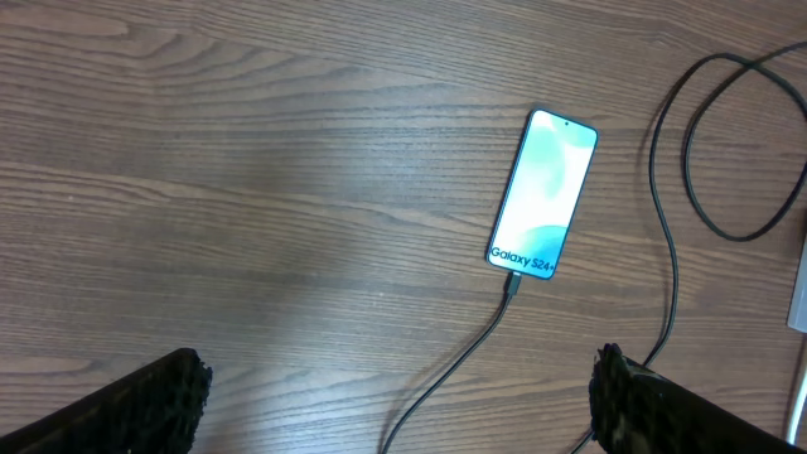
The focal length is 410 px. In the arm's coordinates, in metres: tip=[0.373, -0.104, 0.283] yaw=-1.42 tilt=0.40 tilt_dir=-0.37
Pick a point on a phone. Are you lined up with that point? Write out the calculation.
Phone: pixel (559, 140)
Where the gripper would land: (338, 230)
Error right in the picture ≈ 0.212 m
Error up in the picture ≈ 0.086 m
Picture right, in the arm's axes = (cos(yaw), sin(yaw)) = (cos(-1.42), sin(-1.42)) = (0.150, -0.989)
Picture up, in the arm's axes = (-sin(yaw), cos(yaw)) = (0.989, 0.150)
Move = error right · picture right + error up · picture up = 0.212 · (0.150, -0.989) + 0.086 · (0.989, 0.150) = (0.117, -0.197) m
New position = tip + move = (0.373, -0.104) + (0.117, -0.197) = (0.490, -0.301) m
Length of the move = √(0.117² + (-0.197)²) = 0.229 m
Lined up (within 0.02 m)? 0.229 ≥ 0.02, so no
